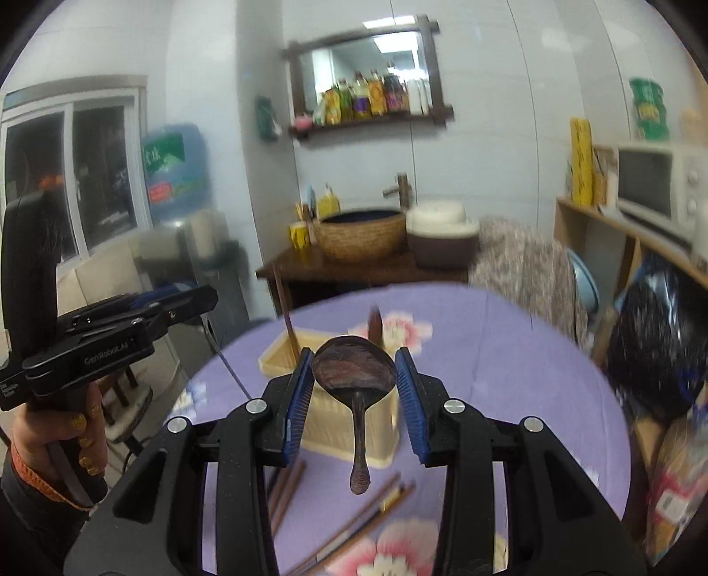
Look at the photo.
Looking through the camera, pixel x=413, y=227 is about 796 millimetres away.
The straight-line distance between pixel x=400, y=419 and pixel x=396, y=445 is 46 millimetres.
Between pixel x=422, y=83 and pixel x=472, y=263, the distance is 826 millimetres.
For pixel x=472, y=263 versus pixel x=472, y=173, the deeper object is pixel x=472, y=173.
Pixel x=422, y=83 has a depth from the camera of 928 millimetres.
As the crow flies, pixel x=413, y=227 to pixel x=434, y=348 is 429 millimetres.
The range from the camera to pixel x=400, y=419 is 353 millimetres.
